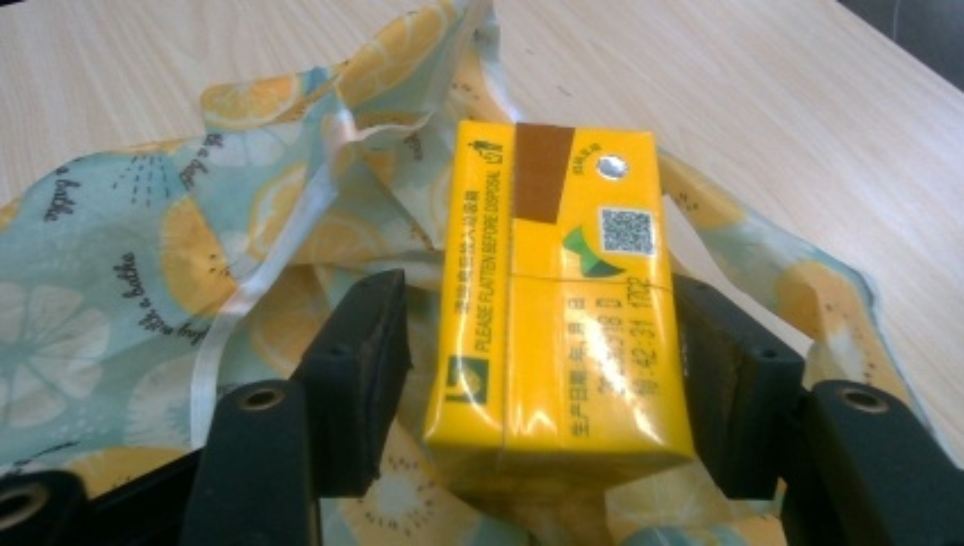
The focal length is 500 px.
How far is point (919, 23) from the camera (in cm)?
143.6
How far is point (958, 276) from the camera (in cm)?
22.4
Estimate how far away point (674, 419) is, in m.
0.07
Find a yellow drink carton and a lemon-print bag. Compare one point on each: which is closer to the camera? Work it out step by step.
Yellow drink carton: pixel (558, 419), depth ≈ 7.2 cm
Lemon-print bag: pixel (189, 246), depth ≈ 15.8 cm
Comparison: 7.2 < 15.8
Closer to the camera: yellow drink carton
